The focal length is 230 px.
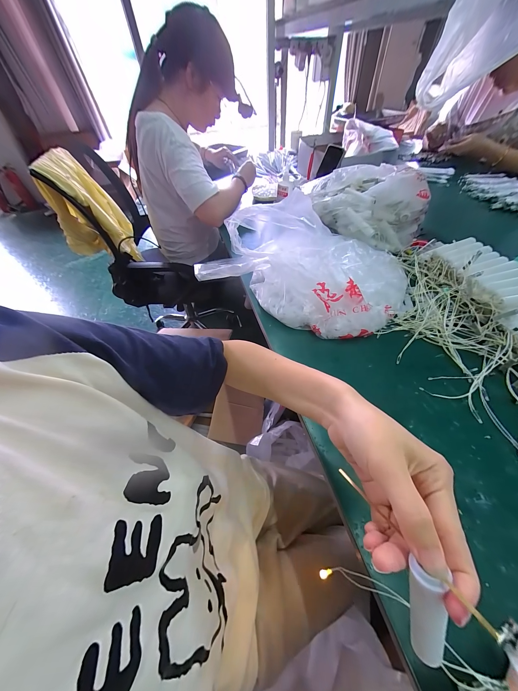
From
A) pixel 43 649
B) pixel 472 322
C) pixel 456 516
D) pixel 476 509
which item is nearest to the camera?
pixel 43 649

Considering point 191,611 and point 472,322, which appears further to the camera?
point 472,322

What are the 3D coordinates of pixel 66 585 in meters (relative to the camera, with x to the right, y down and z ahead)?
(-0.099, 0.123, 0.117)

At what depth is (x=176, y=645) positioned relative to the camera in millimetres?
169

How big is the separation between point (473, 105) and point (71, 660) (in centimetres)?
153.1

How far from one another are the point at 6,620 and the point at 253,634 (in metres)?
0.414

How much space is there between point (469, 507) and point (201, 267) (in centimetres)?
51.4

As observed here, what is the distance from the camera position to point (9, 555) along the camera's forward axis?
0.341ft

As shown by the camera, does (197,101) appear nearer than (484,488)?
No

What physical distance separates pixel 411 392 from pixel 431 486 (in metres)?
0.221

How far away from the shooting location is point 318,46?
752 mm

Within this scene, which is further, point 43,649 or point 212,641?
point 212,641

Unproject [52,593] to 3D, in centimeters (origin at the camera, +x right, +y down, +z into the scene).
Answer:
(-10.1, 12.1, 11.1)

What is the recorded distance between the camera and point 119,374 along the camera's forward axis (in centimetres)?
19.9

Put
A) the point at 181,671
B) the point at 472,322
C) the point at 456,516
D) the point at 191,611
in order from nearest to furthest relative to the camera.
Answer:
1. the point at 456,516
2. the point at 181,671
3. the point at 191,611
4. the point at 472,322

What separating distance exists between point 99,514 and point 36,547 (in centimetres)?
3.2

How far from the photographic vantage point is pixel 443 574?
119mm

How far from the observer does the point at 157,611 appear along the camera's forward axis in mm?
161

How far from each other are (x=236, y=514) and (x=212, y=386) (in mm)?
258

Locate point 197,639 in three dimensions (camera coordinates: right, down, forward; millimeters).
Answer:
(-53, 249, 193)

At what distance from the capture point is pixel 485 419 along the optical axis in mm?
307

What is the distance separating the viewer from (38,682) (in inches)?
3.86

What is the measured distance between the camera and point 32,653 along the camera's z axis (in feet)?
0.326
